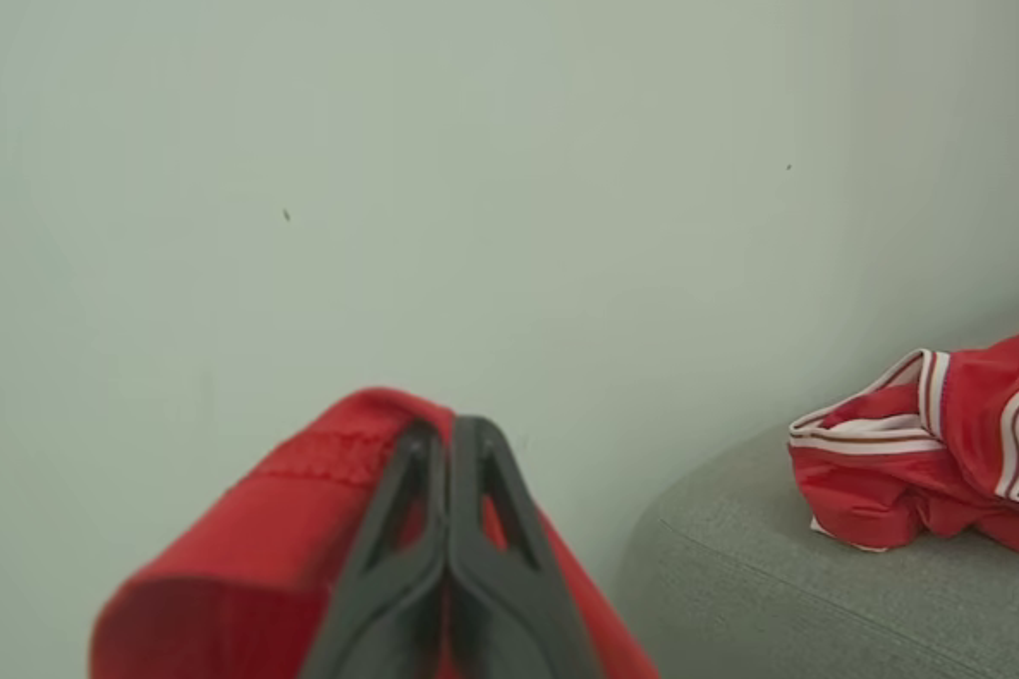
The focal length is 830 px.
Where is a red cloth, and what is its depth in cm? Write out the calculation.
Position in the image: (908, 459)
Opposite edges: (950, 353), (983, 534)
Apparent size = √((983 - 950)² + (534 - 353)²) = 184 px
Actual size ≈ 11.8 cm
Distance = focal length · actual size / apparent size = 830 · 11.8 / 184 = 53.2 cm
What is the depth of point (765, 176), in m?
0.864
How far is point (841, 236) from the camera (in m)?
0.954
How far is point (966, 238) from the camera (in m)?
1.104
